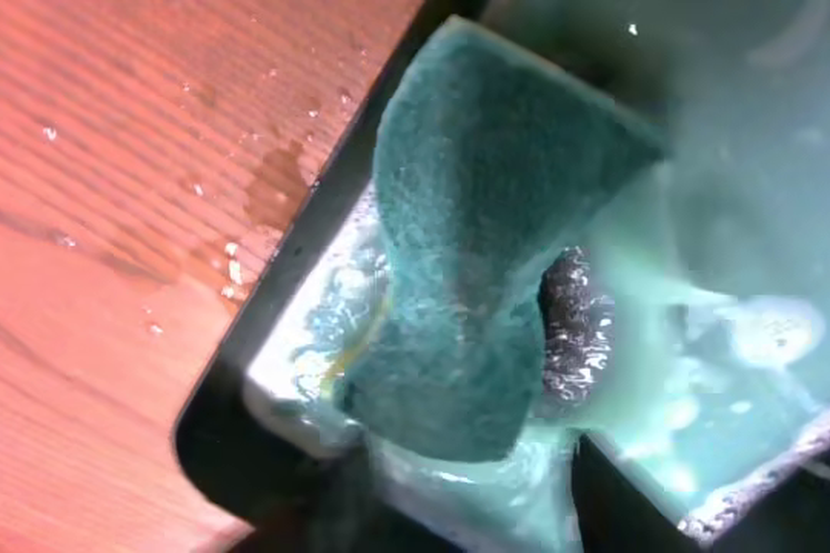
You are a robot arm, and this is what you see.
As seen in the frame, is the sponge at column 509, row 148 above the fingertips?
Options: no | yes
yes
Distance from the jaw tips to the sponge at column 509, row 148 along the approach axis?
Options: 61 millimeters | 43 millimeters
43 millimeters
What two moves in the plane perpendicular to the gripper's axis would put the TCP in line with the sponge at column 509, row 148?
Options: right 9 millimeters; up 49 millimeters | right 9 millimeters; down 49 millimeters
right 9 millimeters; up 49 millimeters
